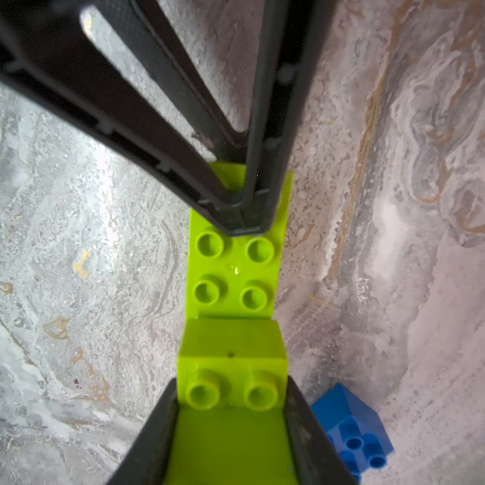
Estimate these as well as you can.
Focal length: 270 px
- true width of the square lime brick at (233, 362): 1.2 inches
